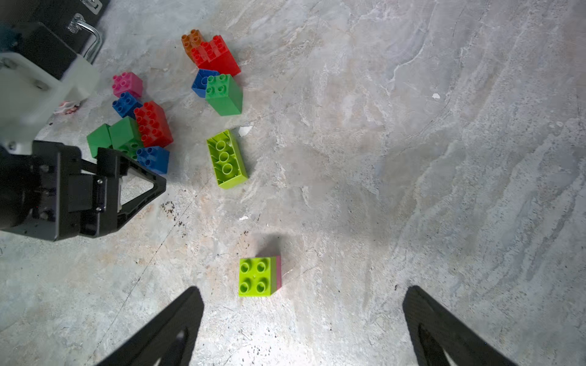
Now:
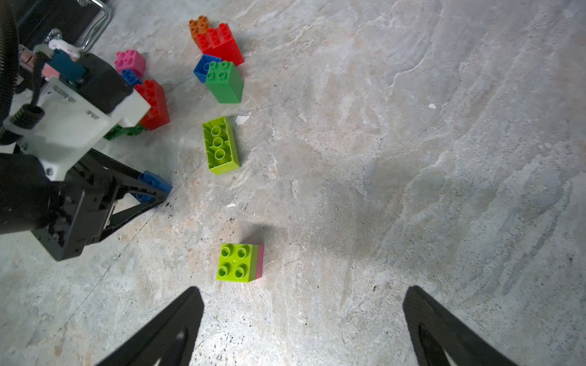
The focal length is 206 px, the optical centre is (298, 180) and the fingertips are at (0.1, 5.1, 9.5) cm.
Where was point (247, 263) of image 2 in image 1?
[267, 276]
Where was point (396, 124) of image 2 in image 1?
[401, 119]
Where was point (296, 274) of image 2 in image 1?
[315, 281]
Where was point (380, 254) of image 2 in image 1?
[398, 252]
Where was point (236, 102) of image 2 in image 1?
[237, 113]
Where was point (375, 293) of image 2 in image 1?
[397, 292]
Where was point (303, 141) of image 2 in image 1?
[308, 146]
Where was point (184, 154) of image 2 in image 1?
[191, 171]
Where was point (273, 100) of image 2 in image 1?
[273, 108]
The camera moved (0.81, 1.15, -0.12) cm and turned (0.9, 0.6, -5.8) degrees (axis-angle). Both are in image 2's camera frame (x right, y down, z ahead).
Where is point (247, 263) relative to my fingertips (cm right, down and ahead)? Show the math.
Match in image 1: (267, 276)
Lens distortion: small
With the camera's turn undone = (267, 276) rotated by (-0.9, -0.6, 5.8) degrees = (255, 276)
Shift in y = 276 - 263 = 13 px
Pixels from centre = 276 - 180 = 96 px
Depth = (focal length · move down - pixels from centre · move ahead) / shift = (206 · 1.15 - 96 · (-0.12)) / 13 = (236.9 - (-11.52)) / 13 = 248.42 / 13 = 19.1 cm
Right of the camera ≈ -4.7 cm
Down from the camera ≈ 7.1 cm
From the fingertips = (right, down, depth) - fingertips = (-4.7, 7.1, 19.1) - (0.1, 5.1, 9.5) = (-4.8, 2.0, 9.6) cm
Between the fingers? no
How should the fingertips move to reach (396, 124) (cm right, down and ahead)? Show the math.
Match in image 1: (401, 119)
Lens distortion: small
With the camera's turn undone = (401, 119) rotated by (-0.9, -0.6, 5.8) degrees = (403, 133)
Shift in y = 133 - 124 = 9 px, too small to triangulate
Depth by eye ≈ 26.0 cm
Right of the camera ≈ 12.4 cm
Down from the camera ≈ -6.6 cm
From the fingertips = (right, down, depth) - fingertips = (12.4, -6.6, 26.0) - (0.1, 5.1, 9.5) = (12.3, -11.7, 16.5) cm
Between the fingers? no
